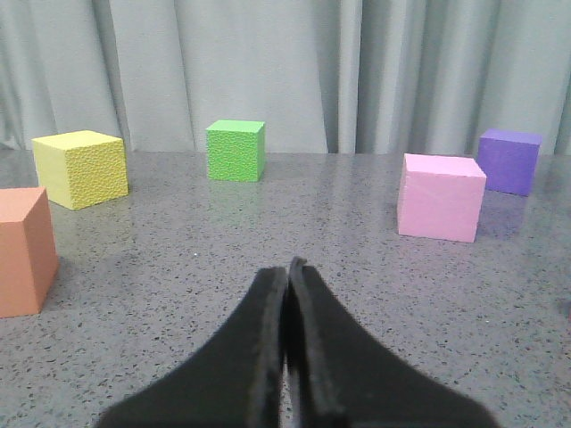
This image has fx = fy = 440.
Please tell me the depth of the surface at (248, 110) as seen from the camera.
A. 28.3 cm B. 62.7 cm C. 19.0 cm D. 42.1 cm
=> B. 62.7 cm
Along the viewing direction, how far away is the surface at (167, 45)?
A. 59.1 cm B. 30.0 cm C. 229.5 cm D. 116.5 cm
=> A. 59.1 cm
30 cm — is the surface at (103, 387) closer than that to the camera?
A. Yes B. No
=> A. Yes
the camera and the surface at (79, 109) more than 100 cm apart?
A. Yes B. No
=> B. No
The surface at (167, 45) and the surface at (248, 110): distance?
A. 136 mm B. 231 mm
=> A. 136 mm
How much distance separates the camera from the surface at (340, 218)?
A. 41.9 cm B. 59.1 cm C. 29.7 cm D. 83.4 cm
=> A. 41.9 cm
